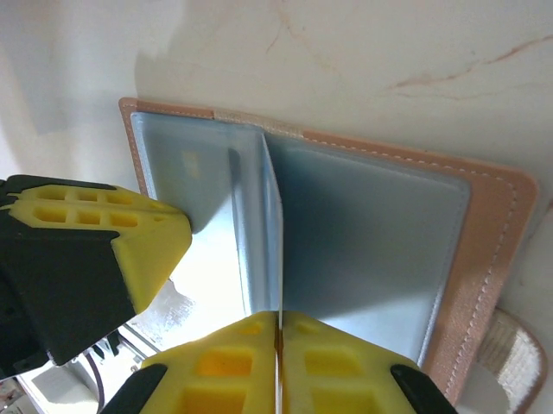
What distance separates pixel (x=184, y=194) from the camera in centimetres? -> 15 cm
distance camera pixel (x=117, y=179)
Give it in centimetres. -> 20 cm
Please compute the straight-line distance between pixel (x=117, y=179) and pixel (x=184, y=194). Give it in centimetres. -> 7 cm
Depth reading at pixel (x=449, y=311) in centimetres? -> 10 cm
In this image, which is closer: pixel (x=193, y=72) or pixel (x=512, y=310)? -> Pixel (x=512, y=310)
